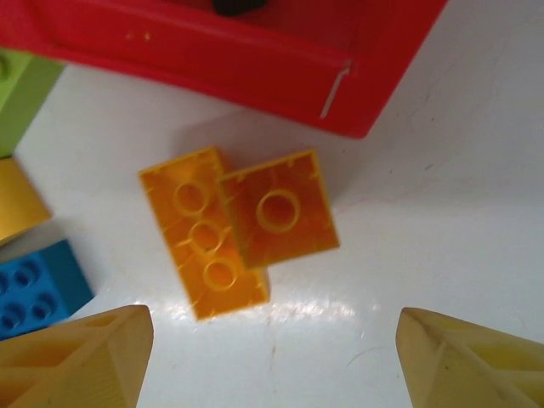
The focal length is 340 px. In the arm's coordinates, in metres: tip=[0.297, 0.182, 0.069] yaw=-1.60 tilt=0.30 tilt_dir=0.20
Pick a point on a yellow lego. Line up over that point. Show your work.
Yellow lego: pixel (180, 187)
Spot straight below the gripper: (283, 256)
Gap right in the picture ≈ -0.038 m
Gap up in the picture ≈ 0.034 m
Picture right, in the arm's axes = (cos(yaw), sin(yaw)) = (cos(-1.60), sin(-1.60)) = (-0.029, -1.000)
Picture up, in the arm's axes = (-sin(yaw), cos(yaw)) = (1.000, -0.029)
Move = gap right × picture right + gap up × picture up = -0.038 × (-0.029, -1.000) + 0.034 × (1.000, -0.029) = (0.035, 0.037) m
Goal = tip + move = (0.297, 0.182) + (0.035, 0.037) = (0.332, 0.219) m
Length of the move = √(0.035² + 0.037²) = 0.051 m
Lined up before moving (within 0.02 m)? 0.051 ≥ 0.02, so no
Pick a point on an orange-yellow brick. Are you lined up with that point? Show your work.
Orange-yellow brick: pixel (274, 201)
Spot straight below the gripper: (283, 256)
Gap right in the picture ≈ -0.002 m
Gap up in the picture ≈ 0.032 m
Picture right, in the arm's axes = (cos(yaw), sin(yaw)) = (cos(-1.60), sin(-1.60)) = (-0.029, -1.000)
Picture up, in the arm's axes = (-sin(yaw), cos(yaw)) = (1.000, -0.029)
Move = gap right × picture right + gap up × picture up = -0.002 × (-0.029, -1.000) + 0.032 × (1.000, -0.029) = (0.032, 0.001) m
Goal = tip + move = (0.297, 0.182) + (0.032, 0.001) = (0.329, 0.183) m
Length of the move = √(0.032² + 0.001²) = 0.032 m
Lined up (within 0.02 m)? 0.032 ≥ 0.02, so no
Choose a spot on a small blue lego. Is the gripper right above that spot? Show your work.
Small blue lego: pixel (44, 286)
Spot straight below the gripper: (283, 256)
Gap right in the picture ≈ -0.102 m
Gap up in the picture ≈ -0.010 m
Picture right, in the arm's axes = (cos(yaw), sin(yaw)) = (cos(-1.60), sin(-1.60)) = (-0.029, -1.000)
Picture up, in the arm's axes = (-sin(yaw), cos(yaw)) = (1.000, -0.029)
Move = gap right × picture right + gap up × picture up = -0.102 × (-0.029, -1.000) + (-0.010) × (1.000, -0.029) = (-0.007, 0.102) m
Goal = tip + move = (0.297, 0.182) + (-0.007, 0.102) = (0.290, 0.284) m
Length of the move = √((-0.007)² + 0.102²) = 0.102 m
Lined up (within 0.02 m)? 0.102 ≥ 0.02, so no
